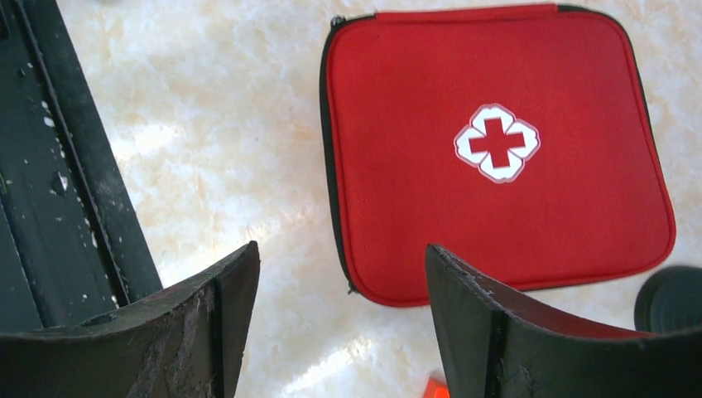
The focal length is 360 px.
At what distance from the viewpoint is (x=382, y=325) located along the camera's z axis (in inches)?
13.25

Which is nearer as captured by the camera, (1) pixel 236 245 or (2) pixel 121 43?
(1) pixel 236 245

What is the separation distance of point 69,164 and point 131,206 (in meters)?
0.07

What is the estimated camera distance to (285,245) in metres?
0.34

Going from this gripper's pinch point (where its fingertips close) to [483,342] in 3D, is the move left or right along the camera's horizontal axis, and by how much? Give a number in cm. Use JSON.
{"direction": "right", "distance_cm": 3.6}

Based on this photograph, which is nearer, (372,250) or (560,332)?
(560,332)

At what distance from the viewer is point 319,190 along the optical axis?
13.86 inches

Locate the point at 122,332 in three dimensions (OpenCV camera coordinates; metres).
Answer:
(-0.039, 0.022, 0.061)

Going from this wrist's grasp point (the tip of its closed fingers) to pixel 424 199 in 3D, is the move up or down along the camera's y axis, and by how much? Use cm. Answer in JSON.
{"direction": "up", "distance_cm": 2.2}

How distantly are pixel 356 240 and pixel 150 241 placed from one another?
21.2cm

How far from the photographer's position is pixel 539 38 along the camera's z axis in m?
0.29

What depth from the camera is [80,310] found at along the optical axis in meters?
0.32

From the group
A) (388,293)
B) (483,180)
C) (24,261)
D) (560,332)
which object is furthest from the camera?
(24,261)

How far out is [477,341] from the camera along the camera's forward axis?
0.09m

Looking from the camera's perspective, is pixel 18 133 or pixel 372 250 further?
pixel 18 133

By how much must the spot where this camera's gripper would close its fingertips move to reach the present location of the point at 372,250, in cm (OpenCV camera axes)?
(1.9, 1.4, 9.9)

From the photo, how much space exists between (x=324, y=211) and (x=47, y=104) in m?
0.29

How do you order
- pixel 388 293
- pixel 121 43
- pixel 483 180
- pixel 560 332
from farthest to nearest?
pixel 121 43
pixel 483 180
pixel 388 293
pixel 560 332

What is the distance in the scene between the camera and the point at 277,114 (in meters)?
0.36

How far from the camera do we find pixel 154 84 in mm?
358

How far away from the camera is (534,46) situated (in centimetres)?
28.6

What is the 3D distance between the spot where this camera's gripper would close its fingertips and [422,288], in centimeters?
11.9

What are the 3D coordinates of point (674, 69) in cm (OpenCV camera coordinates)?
(36.2, -14.8, 39.7)

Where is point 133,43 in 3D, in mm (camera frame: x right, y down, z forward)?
(-223, -162, 363)

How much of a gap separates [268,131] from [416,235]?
190 mm

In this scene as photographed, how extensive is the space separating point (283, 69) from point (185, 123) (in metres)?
0.11

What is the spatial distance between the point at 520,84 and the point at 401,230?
0.15m
